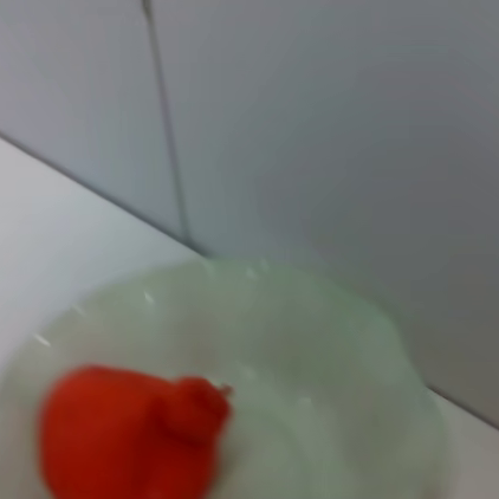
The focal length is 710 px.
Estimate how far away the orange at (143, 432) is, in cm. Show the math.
Real size ≈ 8.0 cm
Edges: (40, 432), (221, 432)
Size in the image = 221 − 40 = 181 px
Distance from the camera = focal length × real size ÷ size in the image = 710 × 8.0 ÷ 181 = 31.4 cm
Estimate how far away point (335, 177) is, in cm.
36.6
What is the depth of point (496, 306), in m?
0.342
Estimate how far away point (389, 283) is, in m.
0.383
